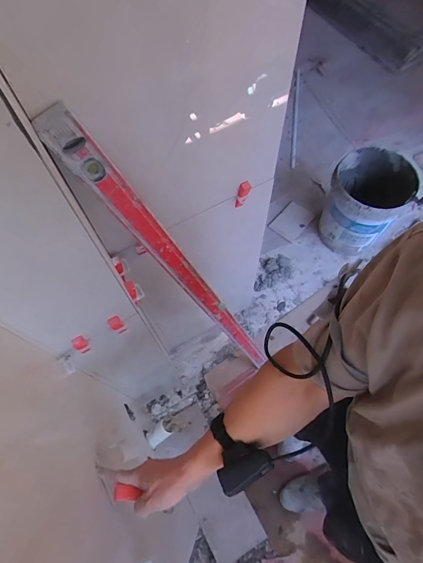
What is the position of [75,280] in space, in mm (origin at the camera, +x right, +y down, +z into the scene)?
(-193, -1, 502)

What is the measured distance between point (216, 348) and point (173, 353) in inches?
6.63

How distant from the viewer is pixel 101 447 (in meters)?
0.92

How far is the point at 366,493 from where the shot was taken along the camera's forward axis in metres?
0.41

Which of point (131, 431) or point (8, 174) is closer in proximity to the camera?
point (8, 174)

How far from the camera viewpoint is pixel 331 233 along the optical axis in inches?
57.48

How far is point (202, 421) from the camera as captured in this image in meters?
1.25

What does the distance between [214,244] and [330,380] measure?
3.494 feet

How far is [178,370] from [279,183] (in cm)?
101.6

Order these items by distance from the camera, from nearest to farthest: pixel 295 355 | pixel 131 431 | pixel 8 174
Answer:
pixel 8 174
pixel 295 355
pixel 131 431

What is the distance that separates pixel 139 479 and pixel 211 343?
87.5 cm

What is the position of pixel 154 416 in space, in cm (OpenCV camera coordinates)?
(-20.7, 48.6, 127.6)

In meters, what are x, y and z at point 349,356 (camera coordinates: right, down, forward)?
(0.134, 0.073, 0.344)

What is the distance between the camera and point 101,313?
0.60m

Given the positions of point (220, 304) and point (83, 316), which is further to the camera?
point (220, 304)

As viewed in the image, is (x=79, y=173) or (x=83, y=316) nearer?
(x=79, y=173)

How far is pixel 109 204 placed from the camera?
0.54m

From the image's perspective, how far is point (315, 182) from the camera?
5.549 feet

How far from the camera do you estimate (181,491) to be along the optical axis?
1.583 ft

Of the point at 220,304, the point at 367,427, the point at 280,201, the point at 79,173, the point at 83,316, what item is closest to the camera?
the point at 367,427

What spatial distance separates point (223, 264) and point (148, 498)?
3.378 feet

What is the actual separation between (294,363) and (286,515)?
37.32 inches

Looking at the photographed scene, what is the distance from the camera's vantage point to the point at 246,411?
46.8 cm
